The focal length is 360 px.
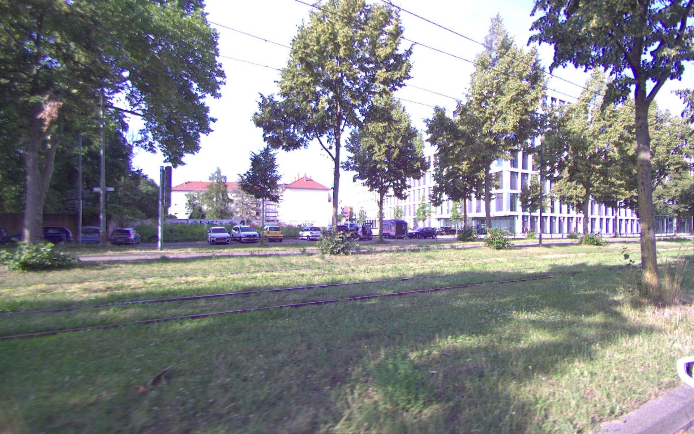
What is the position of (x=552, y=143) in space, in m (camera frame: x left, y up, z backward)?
(-14.52, 5.27, -25.49)

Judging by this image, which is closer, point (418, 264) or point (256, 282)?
point (256, 282)

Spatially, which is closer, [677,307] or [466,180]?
[677,307]

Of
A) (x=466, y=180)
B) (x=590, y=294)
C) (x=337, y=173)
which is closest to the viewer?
(x=590, y=294)

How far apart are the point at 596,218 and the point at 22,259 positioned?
86.1m

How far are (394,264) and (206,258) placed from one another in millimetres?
6610

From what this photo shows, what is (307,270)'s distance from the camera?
33.3 feet

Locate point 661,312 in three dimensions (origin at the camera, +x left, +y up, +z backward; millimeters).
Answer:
(-4379, -1251, -4995)

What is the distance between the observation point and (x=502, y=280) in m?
8.36

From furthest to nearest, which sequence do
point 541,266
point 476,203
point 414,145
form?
point 476,203
point 414,145
point 541,266

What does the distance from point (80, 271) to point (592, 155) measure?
2835 cm

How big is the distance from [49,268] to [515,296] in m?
12.0

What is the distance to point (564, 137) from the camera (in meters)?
24.2

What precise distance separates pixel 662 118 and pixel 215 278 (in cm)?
1573

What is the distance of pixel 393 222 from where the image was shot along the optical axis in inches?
1683

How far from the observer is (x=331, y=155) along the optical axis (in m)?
15.2

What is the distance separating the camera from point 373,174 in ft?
94.9

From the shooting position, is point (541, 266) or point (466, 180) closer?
point (541, 266)

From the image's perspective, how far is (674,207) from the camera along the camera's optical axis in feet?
200

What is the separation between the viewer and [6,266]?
9634 millimetres

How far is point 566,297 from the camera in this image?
6.30m

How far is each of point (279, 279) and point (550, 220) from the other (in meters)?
67.0

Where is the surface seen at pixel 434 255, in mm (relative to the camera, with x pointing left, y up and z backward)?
(-3555, -1429, -14963)
